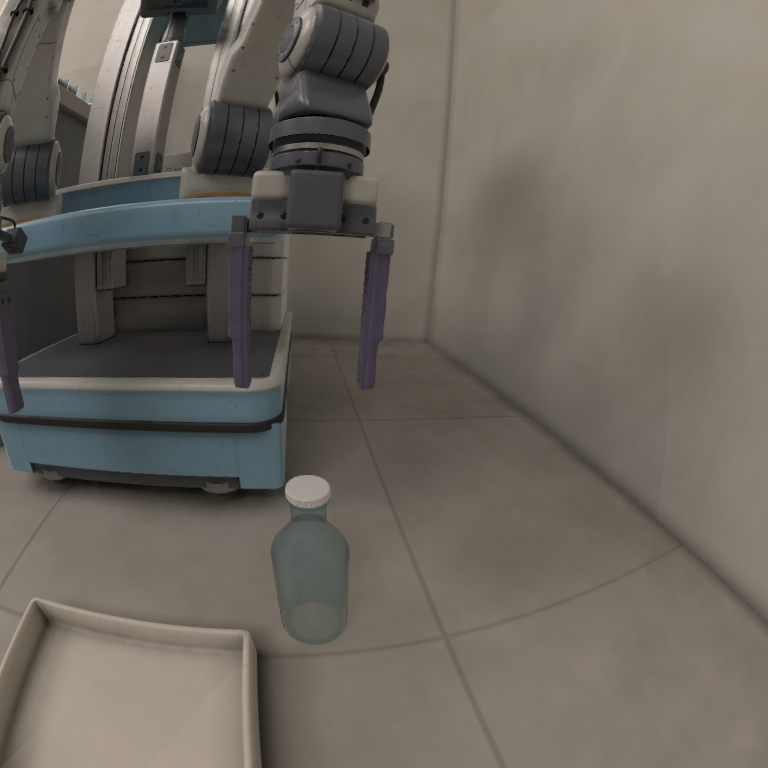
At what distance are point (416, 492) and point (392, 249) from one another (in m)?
0.49

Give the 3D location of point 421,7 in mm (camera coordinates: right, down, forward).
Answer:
(200, -2006, 1168)

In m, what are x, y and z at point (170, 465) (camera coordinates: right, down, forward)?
(-0.323, 0.123, 0.473)

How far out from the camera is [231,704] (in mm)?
225

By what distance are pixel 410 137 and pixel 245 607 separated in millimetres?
1842

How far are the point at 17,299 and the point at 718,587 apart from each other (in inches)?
61.62

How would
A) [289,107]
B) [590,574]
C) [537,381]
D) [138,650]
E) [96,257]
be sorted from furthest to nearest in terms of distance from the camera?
[537,381] → [96,257] → [590,574] → [138,650] → [289,107]

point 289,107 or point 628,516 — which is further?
point 628,516

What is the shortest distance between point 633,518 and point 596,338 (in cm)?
40.9

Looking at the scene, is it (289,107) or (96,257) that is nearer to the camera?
(289,107)

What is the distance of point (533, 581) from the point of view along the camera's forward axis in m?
0.42

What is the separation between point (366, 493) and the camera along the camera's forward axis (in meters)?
0.61

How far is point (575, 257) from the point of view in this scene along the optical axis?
0.78 m

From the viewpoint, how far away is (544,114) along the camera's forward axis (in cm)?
79.8

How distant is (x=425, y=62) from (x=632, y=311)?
165.5 centimetres

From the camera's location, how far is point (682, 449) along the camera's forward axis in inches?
19.60

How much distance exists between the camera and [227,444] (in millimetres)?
483

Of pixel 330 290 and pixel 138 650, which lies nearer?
pixel 138 650

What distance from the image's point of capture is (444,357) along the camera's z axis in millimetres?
1578

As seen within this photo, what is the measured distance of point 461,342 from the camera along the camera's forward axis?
145.2 cm

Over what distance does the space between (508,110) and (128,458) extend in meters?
1.46

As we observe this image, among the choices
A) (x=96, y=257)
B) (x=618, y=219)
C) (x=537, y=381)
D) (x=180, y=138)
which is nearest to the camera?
(x=96, y=257)

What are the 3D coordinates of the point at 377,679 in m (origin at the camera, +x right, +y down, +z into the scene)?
(-0.007, 0.304, 0.286)
